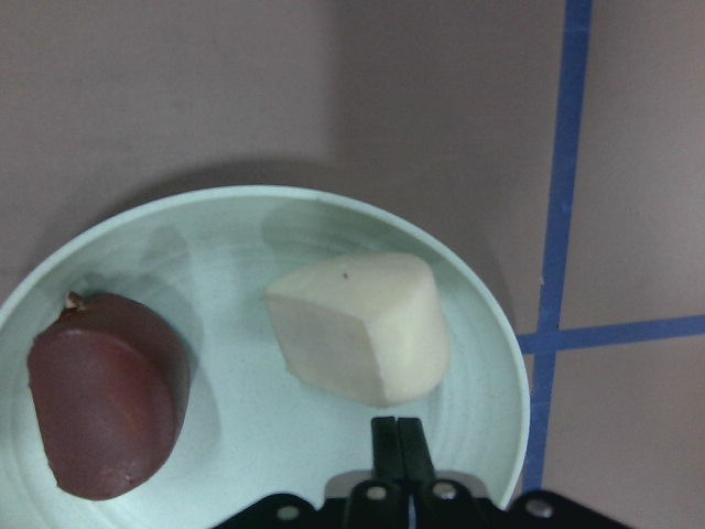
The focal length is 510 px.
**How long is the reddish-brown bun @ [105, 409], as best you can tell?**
About 0.065 meters.

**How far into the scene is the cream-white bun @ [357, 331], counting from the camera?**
About 0.156 meters.

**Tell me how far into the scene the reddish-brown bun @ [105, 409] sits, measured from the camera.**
About 0.152 meters.

